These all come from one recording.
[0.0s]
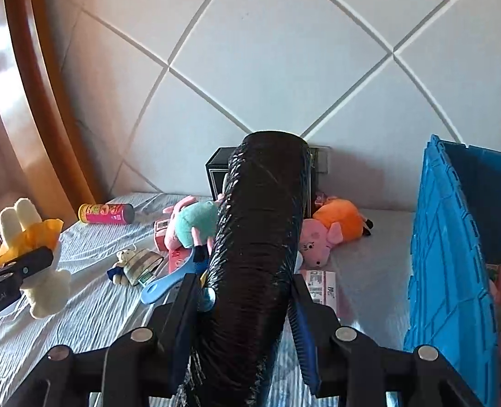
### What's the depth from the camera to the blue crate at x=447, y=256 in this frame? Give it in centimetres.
26.4 cm

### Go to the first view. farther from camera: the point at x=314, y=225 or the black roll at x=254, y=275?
the point at x=314, y=225

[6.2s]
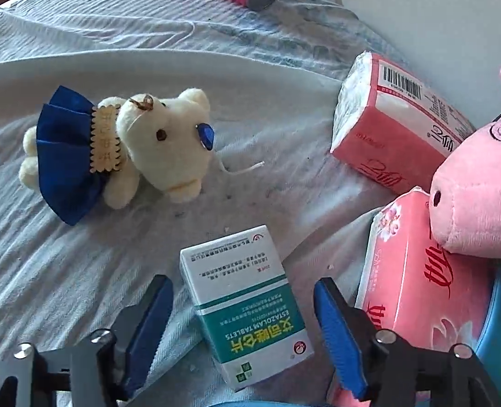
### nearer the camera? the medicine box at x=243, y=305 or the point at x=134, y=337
the point at x=134, y=337

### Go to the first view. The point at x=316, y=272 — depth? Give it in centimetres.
55.3 cm

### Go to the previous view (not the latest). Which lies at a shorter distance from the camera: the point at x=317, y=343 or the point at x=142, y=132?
the point at x=317, y=343

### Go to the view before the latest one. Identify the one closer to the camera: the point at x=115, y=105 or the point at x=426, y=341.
the point at x=426, y=341

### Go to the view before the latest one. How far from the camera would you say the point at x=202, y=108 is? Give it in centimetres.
77.3 cm

